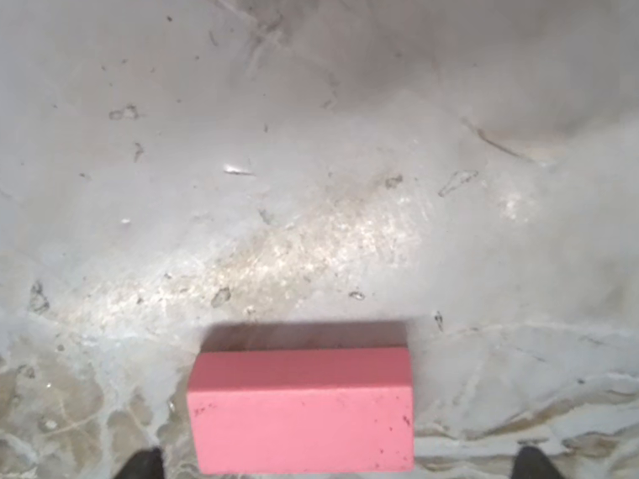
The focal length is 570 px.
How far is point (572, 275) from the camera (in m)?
0.151
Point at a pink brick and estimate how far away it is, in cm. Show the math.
Pixel: (292, 409)
Opposite edges: (190, 413), (412, 409)
Size in the image = sqrt((412 - 190)**2 + (413 - 409)**2) = 222 px
Physical size ~ 5.9 cm
Depth = focal length * physical size / size in the image = 570 * 5.9 / 222 = 15.1 cm
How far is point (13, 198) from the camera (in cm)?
14.7
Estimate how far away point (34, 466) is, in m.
0.181
